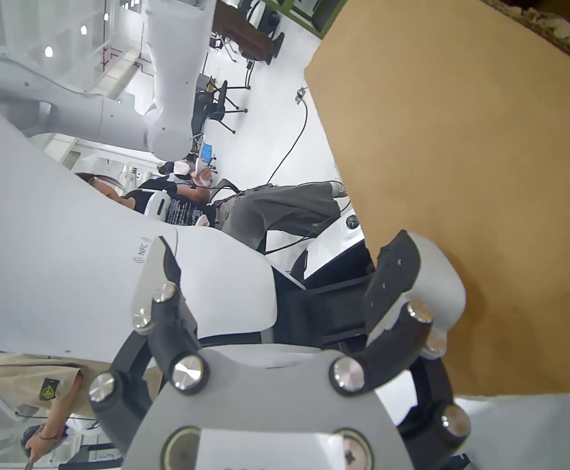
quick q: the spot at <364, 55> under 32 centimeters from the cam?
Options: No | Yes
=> Yes
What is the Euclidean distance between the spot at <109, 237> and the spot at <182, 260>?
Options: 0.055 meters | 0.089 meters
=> 0.089 meters
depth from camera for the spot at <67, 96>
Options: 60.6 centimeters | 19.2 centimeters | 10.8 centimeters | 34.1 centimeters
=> 34.1 centimeters
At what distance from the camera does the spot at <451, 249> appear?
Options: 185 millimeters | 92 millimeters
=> 92 millimeters
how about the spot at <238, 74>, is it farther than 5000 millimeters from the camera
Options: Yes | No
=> No
